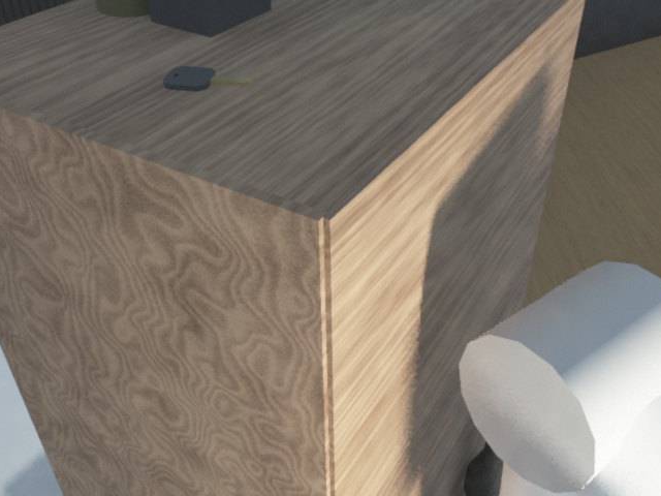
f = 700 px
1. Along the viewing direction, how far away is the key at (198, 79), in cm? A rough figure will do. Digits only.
41
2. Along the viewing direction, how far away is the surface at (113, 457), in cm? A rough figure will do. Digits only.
58
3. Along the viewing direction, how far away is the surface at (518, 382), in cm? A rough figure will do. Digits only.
39
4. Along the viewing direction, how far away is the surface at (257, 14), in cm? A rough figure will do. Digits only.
51
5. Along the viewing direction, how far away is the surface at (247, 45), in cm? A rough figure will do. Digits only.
46
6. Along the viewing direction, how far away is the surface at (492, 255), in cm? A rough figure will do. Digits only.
59
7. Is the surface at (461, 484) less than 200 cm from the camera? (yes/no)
Yes.
